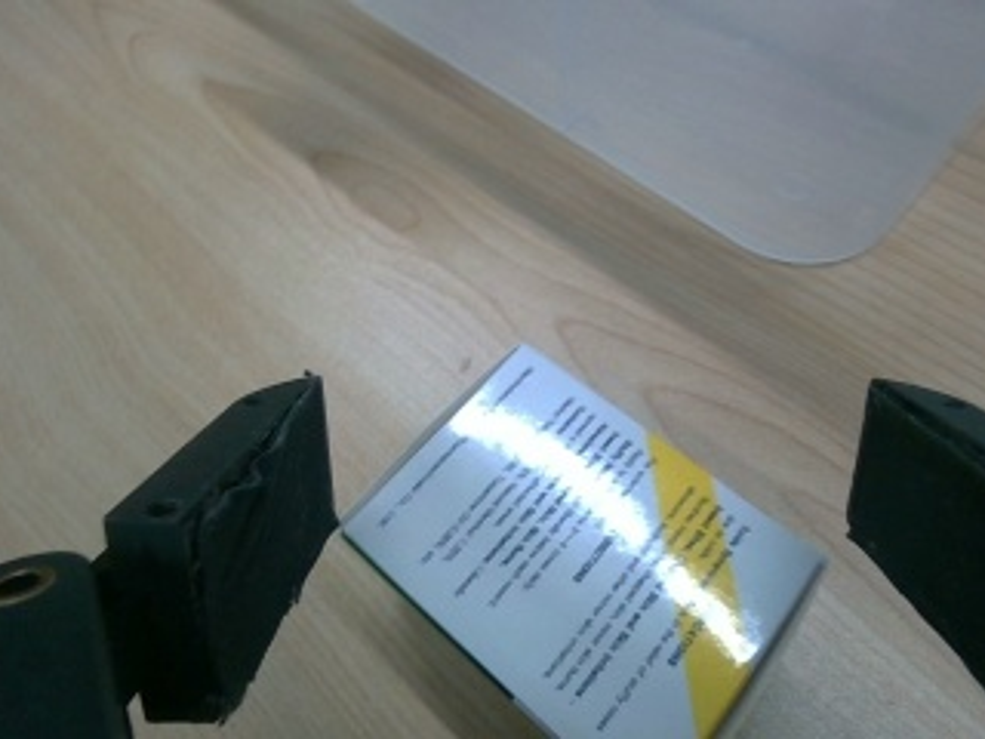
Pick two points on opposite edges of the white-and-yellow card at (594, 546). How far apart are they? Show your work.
True span ≈ 4.6 cm
Opposite edges: (497, 681), (669, 444)
Span in the image = √((669 - 497)² + (681 - 444)²) = 293 px
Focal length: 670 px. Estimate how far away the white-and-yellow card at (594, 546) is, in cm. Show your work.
Depth = focal length · true span / span in the image = 670 · 4.6 / 293 = 10.5 cm
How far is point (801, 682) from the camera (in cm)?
13.1
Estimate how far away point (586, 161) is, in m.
0.20
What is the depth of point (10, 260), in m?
0.19
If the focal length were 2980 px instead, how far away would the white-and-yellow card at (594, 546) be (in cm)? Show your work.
Depth = focal length · true span / span in the image = 2980 · 4.6 / 293 = 46.8 cm
